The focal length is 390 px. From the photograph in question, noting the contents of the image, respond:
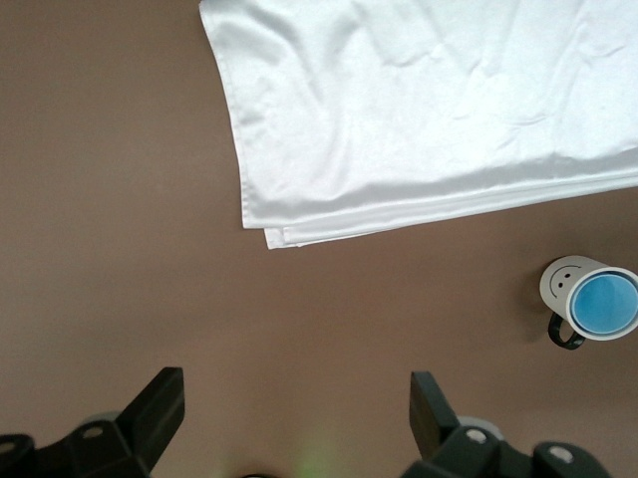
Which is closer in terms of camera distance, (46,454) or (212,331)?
(46,454)

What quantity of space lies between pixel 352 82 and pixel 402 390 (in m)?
0.468

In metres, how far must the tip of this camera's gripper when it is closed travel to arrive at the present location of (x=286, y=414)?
0.522

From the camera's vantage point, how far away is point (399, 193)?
21.30 inches

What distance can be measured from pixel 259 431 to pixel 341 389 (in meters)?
0.161

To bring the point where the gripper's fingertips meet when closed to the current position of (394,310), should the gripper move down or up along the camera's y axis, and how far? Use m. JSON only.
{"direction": "down", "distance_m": 0.039}

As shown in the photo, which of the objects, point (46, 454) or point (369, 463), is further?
point (369, 463)

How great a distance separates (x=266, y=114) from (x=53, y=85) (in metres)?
0.324

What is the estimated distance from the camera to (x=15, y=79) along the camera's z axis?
1.866 feet

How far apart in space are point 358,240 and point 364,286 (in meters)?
0.071

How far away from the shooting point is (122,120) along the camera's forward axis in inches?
22.30

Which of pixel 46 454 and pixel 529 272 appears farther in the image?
pixel 529 272

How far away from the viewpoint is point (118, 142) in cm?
57.3

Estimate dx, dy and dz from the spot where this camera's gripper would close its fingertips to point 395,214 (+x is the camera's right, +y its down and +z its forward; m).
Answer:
(0.114, -0.103, 0.384)

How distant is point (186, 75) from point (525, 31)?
1.505 ft

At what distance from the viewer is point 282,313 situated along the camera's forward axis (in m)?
0.601

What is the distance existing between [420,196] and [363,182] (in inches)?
3.21

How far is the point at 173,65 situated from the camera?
0.544 meters

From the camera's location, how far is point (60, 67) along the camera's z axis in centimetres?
55.9

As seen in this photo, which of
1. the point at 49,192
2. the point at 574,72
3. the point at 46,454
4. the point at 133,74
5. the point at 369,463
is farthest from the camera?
the point at 369,463

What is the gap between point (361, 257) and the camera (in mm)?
572

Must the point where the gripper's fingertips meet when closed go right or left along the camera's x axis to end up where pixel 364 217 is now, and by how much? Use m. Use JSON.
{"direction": "right", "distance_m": 0.070}

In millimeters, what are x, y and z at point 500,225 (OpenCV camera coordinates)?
(253, -25, 545)

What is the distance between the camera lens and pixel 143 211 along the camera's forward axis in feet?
1.936

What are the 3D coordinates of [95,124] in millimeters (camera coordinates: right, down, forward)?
(-338, -177, 571)

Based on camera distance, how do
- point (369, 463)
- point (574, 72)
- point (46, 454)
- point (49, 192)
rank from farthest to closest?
point (369, 463) > point (49, 192) > point (574, 72) > point (46, 454)

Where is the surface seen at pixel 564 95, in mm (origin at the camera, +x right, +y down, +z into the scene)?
(318, -194, 501)
